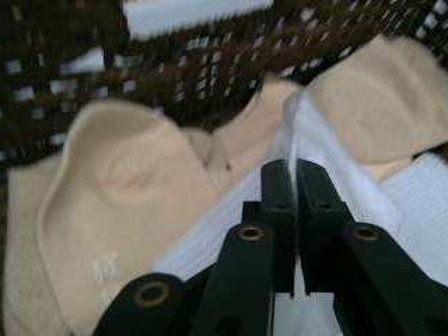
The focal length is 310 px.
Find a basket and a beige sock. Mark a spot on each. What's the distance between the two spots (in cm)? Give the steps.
Basket: pixel (189, 72), depth ≈ 16.2 cm
Beige sock: pixel (384, 95), depth ≈ 20.4 cm
Gap in the image plane ≈ 12.1 cm
Depth gap = 20.4 - 16.2 = 4.2 cm
Straight-line distance = sqrt(gap in the image plane^2 + depth gap^2) = sqrt(12.1^2 + 4.2^2) = 12.8 cm
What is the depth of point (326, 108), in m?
0.186
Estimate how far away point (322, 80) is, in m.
0.199
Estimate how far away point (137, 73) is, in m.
0.146
